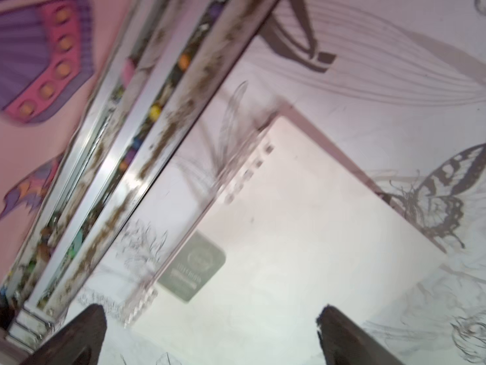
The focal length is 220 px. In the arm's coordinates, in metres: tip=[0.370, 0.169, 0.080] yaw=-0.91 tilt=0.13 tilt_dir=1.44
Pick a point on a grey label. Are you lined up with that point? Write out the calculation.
Grey label: at (200, 258)
Where the gripper would land: (222, 235)
Gap right in the image ~ -0.015 m
Gap up in the image ~ -0.019 m
Image right, in the arm's axes = (cos(yaw), sin(yaw)) = (cos(-0.91), sin(-0.91)) = (0.614, -0.790)
Image up, in the arm's axes = (-sin(yaw), cos(yaw)) = (0.790, 0.614)
Move = gap right * image right + gap up * image up = -0.015 * (0.614, -0.790) + (-0.019) * (0.790, 0.614) = (-0.024, 0.000) m
New position = tip + move = (0.370, 0.169) + (-0.024, 0.000) = (0.346, 0.169) m
Distance to move = sqrt((-0.024)**2 + 0.000**2) = 0.024 m
Lined up (within 0.02 m)? 0.024 >= 0.02, so no
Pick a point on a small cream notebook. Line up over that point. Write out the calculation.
Small cream notebook: at (314, 244)
Where the gripper would land: (222, 235)
Gap right in the image ~ 0.064 m
Gap up in the image ~ -0.004 m
Image right, in the arm's axes = (cos(yaw), sin(yaw)) = (cos(-0.91), sin(-0.91)) = (0.614, -0.790)
Image up, in the arm's axes = (-sin(yaw), cos(yaw)) = (0.790, 0.614)
Move = gap right * image right + gap up * image up = 0.064 * (0.614, -0.790) + (-0.004) * (0.790, 0.614) = (0.036, -0.053) m
New position = tip + move = (0.370, 0.169) + (0.036, -0.053) = (0.406, 0.116) m
Distance to move = sqrt(0.036**2 + (-0.053)**2) = 0.064 m
Already lined up (within 0.02 m)? 0.064 >= 0.02, so no
